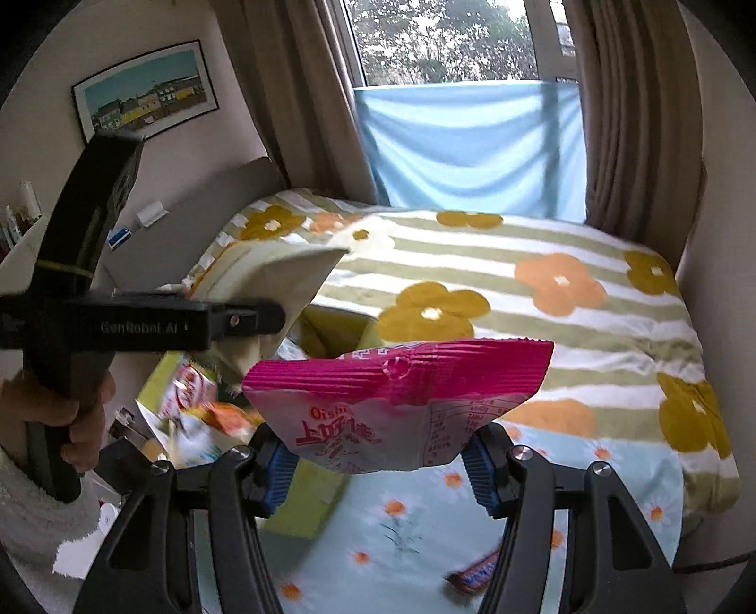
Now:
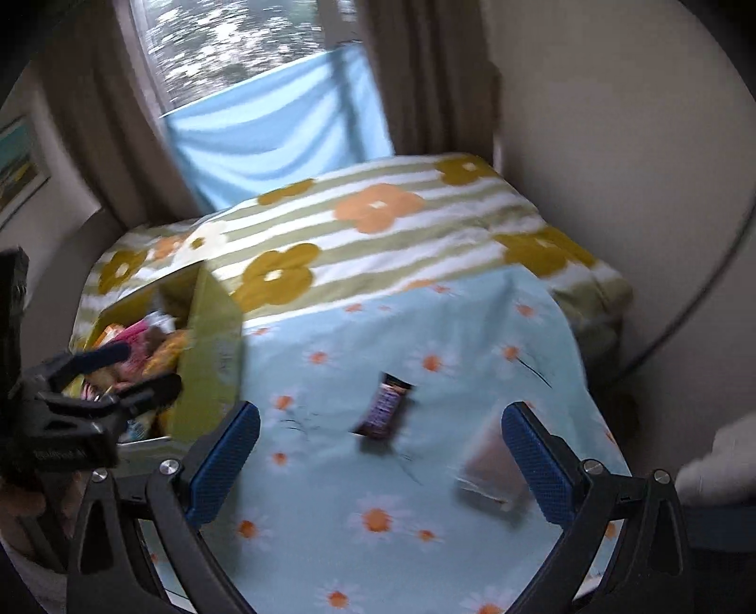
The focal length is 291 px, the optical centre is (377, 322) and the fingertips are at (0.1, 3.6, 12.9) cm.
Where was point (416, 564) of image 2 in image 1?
out of view
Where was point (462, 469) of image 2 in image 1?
out of view
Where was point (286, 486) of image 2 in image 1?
[353, 582]
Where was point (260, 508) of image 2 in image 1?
[316, 584]
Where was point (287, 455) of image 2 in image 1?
[370, 559]
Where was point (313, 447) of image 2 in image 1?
[400, 568]
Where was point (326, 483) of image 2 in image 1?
[392, 602]
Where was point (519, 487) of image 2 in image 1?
out of view
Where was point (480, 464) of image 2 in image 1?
out of view
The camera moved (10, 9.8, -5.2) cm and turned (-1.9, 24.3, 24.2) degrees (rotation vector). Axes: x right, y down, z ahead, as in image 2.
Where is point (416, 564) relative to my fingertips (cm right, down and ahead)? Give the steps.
Same point in image 1: out of view, so can't triangulate
Depth ≈ 20.4 cm
Right of the camera ≈ 3.6 cm
Down from the camera ≈ 23.0 cm
Offset = (right, down, depth) - fingertips = (3.6, 23.0, 20.4) - (0.1, 3.6, 12.9) = (3.5, 19.4, 7.5) cm
Is that point where the fingertips would close? no
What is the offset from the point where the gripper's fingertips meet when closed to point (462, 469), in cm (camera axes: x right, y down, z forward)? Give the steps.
Same point in image 1: out of view, so can't triangulate
Depth ≈ 24.5 cm
Right of the camera ≈ 8.1 cm
Down from the camera ≈ 14.0 cm
Offset = (right, down, depth) - fingertips = (8.1, 14.0, 24.5) - (0.1, 3.6, 12.9) = (8.0, 10.4, 11.6) cm
Is that point where the fingertips would close? no
